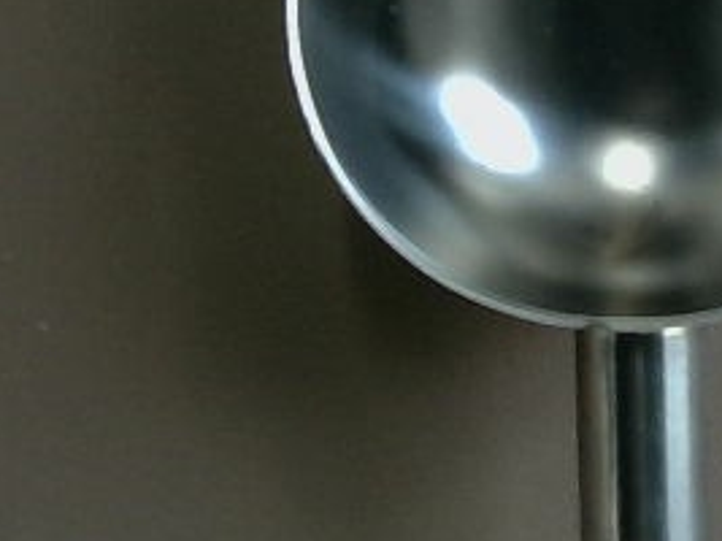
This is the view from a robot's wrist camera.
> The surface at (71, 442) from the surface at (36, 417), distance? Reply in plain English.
Straight-line distance, the surface at (71, 442) to the surface at (36, 417): 8 mm.
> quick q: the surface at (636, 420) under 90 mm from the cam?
No.
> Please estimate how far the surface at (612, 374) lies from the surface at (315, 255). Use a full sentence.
As the crow flies, the surface at (612, 374) to the surface at (315, 255) is 57 mm.
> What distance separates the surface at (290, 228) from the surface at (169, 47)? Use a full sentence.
Between the surface at (290, 228) and the surface at (169, 47), the distance is 38 mm.
